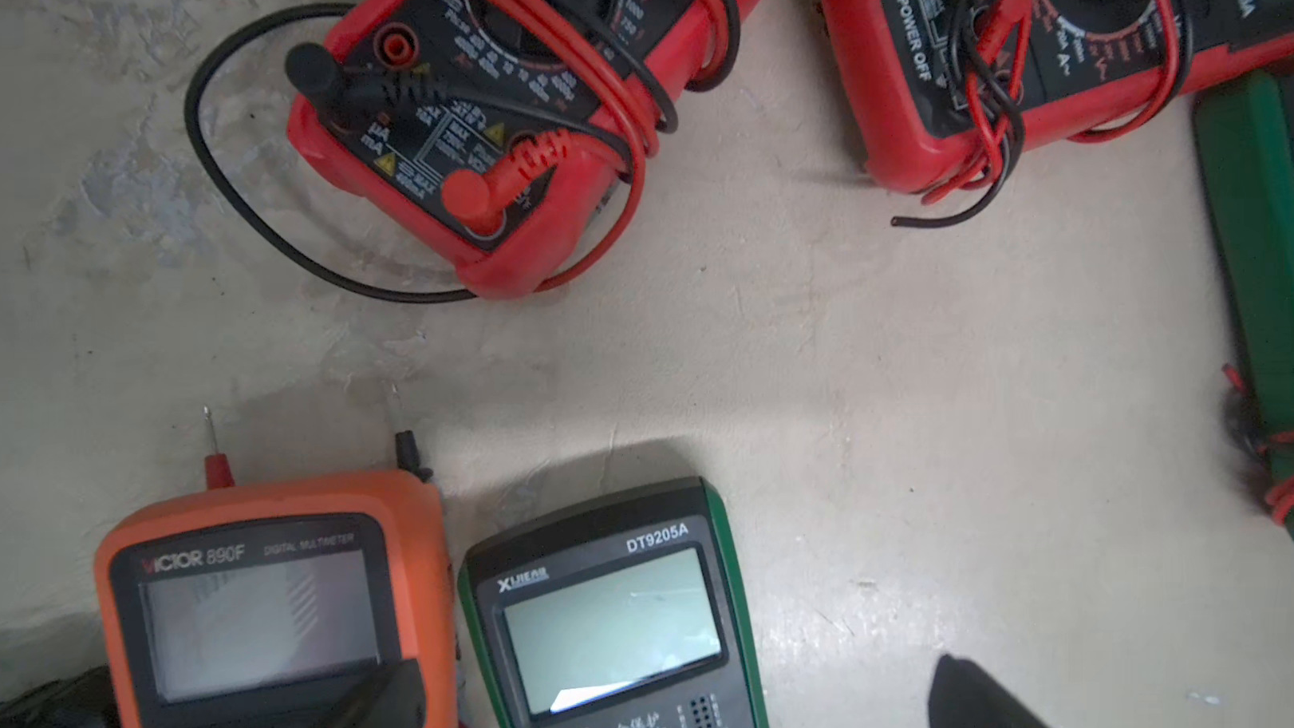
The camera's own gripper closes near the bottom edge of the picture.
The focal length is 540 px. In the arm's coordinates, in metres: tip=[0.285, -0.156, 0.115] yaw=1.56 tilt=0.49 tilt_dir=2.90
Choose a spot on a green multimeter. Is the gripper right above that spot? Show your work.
Green multimeter: at (605, 598)
Spot straight below the gripper: (650, 559)
Offset right in the image ≈ -0.014 m
Offset up in the image ≈ -0.011 m
Image right, in the arm's axes = (cos(yaw), sin(yaw)) = (cos(1.56), sin(1.56)) = (0.011, 1.000)
Image up, in the arm's axes = (-sin(yaw), cos(yaw)) = (-1.000, 0.011)
Move = offset right × image right + offset up × image up = -0.014 × (0.011, 1.000) + (-0.011) × (-1.000, 0.011) = (0.011, -0.014) m
Target = tip + move = (0.285, -0.156) + (0.011, -0.014) = (0.296, -0.170) m
Length of the move = √(0.011² + (-0.014)²) = 0.018 m
Lined up (within 0.02 m)? 0.018 < 0.02, so yes
